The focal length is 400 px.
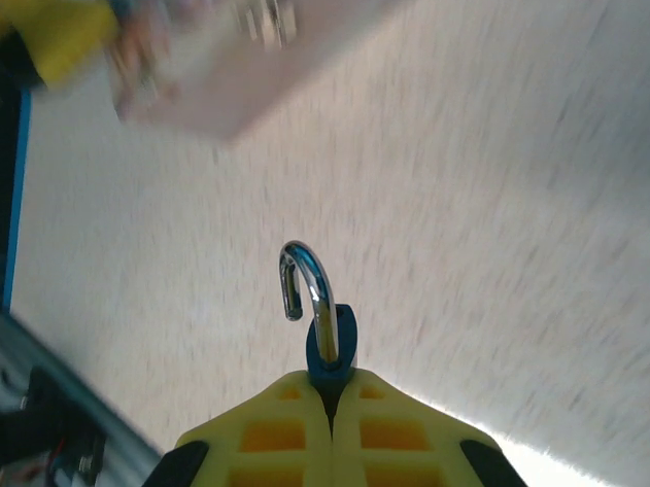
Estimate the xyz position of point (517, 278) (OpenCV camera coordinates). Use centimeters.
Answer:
(9.5, 1.7, 19.6)

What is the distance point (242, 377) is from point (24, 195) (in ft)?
1.737

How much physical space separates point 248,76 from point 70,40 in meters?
0.110

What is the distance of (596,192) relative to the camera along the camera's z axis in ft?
0.583

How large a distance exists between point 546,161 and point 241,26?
169 mm

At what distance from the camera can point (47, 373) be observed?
524 mm

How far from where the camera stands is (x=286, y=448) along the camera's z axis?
71mm

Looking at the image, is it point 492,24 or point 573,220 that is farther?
point 492,24

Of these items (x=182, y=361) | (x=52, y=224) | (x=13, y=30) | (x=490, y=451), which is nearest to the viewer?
(x=490, y=451)

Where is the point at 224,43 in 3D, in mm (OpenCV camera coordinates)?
(-55, -109, 219)

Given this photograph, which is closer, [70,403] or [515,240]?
[515,240]

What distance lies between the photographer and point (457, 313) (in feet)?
0.701

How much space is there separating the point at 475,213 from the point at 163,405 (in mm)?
329

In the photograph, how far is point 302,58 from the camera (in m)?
0.268

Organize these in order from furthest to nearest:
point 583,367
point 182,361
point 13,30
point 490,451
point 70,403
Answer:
point 70,403 → point 182,361 → point 13,30 → point 583,367 → point 490,451

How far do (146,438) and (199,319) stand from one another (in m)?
0.148

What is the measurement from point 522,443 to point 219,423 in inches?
7.11

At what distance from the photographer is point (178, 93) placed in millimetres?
245

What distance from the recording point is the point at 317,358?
0.292 ft

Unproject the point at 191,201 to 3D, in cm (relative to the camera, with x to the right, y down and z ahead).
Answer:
(-11.8, -3.7, 35.6)

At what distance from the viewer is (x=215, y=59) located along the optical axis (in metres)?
0.227

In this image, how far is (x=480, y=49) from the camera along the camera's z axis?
0.689 feet

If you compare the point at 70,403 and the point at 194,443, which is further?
the point at 70,403
